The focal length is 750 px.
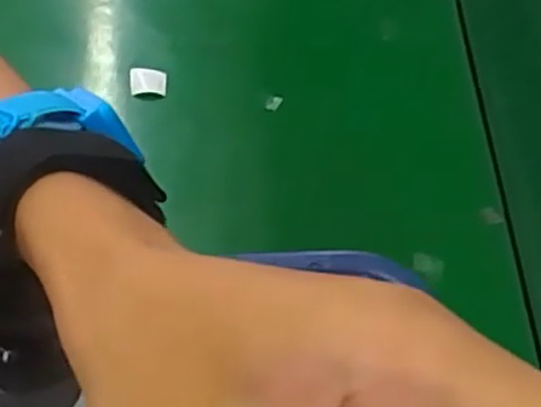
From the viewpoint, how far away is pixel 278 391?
0.143 meters

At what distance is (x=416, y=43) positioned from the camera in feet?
1.429

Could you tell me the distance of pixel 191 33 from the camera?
434 mm

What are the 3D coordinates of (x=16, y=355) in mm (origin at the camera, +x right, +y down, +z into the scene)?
(-77, 46, 216)

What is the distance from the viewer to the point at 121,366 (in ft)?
0.506

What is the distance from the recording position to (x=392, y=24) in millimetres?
444

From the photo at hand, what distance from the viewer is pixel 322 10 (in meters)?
0.444

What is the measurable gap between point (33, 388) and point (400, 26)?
308mm

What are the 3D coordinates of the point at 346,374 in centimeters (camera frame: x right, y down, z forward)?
(1.4, 3.1, 13.6)

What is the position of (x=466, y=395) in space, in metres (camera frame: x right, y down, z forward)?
(0.033, 0.033, 0.131)

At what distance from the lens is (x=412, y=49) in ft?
1.425

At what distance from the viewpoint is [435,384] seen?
0.131 meters

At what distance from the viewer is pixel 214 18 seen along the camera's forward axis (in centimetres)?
43.8
